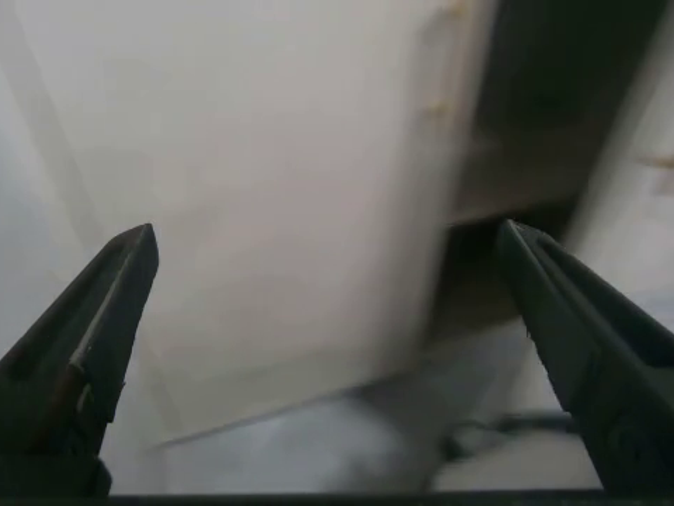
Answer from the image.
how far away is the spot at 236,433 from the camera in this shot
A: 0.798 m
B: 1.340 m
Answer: A: 0.798 m
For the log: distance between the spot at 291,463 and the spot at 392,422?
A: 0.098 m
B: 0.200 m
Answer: B: 0.200 m
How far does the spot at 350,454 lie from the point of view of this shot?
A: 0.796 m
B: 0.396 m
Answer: A: 0.796 m
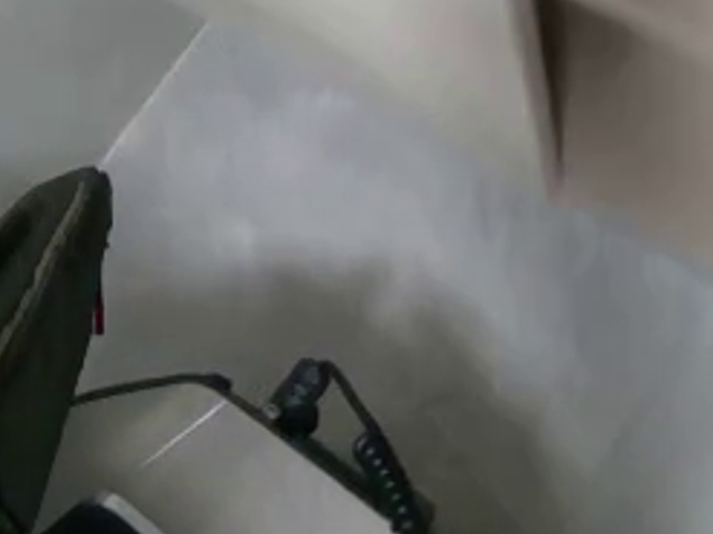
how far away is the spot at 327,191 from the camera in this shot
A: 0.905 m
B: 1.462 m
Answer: A: 0.905 m
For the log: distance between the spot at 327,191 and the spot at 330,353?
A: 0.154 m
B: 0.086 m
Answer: A: 0.154 m
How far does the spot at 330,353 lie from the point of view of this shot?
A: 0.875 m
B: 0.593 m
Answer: A: 0.875 m
